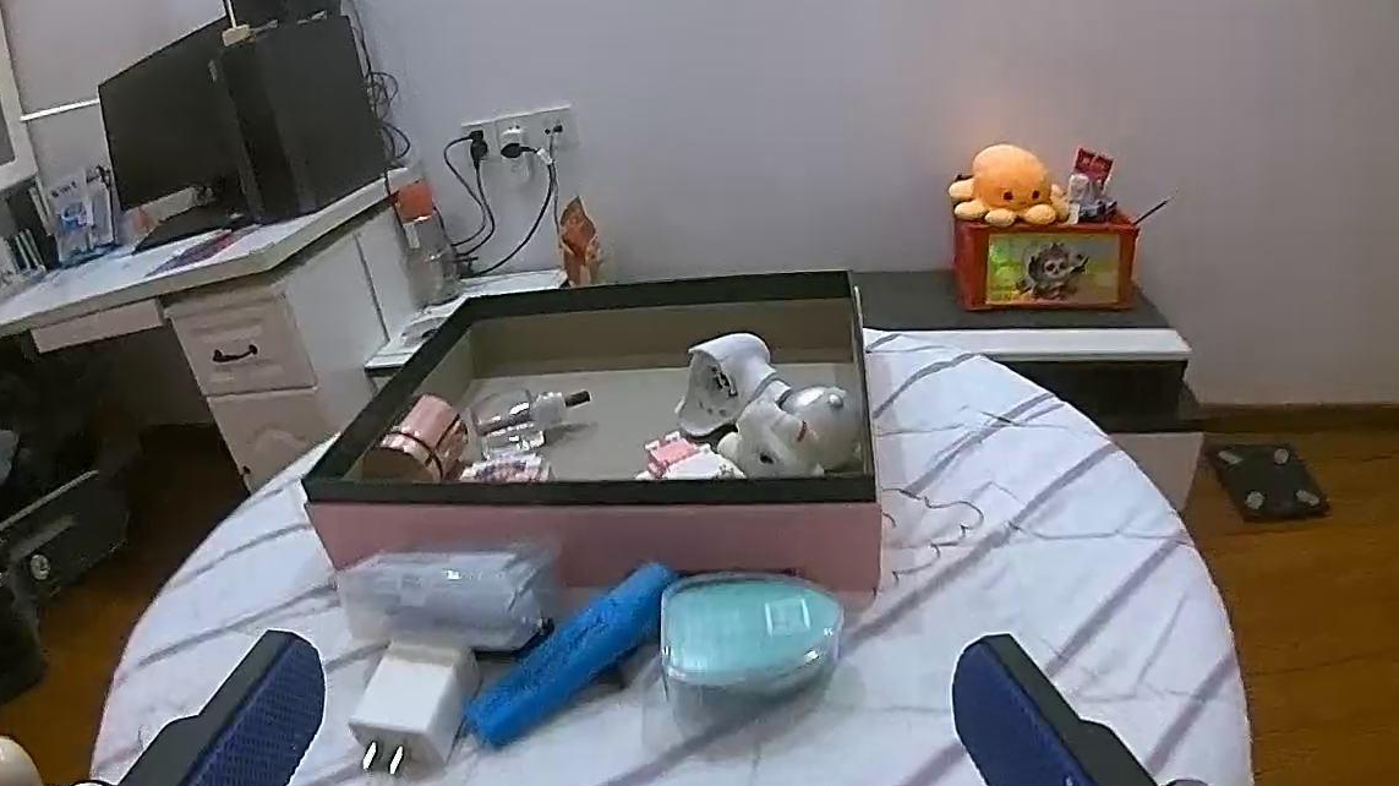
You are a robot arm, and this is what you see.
> What's the minimum gripper opening that fits around the teal heart-shaped case in inches? No need to be exact. Answer in a sentence.
The real-world width of the teal heart-shaped case is close to 3 in.
> What's the camera depth reading for the blue bar in inches? No need to be exact. Answer in a sentence.
The blue bar sits 11 in from the camera.
> Between the teal heart-shaped case at pixel (747,642) and the white charger plug at pixel (413,707), how far is it in inches? No need to be exact. Answer in a sentence.
Between the white charger plug and the teal heart-shaped case, the distance is 5 in.
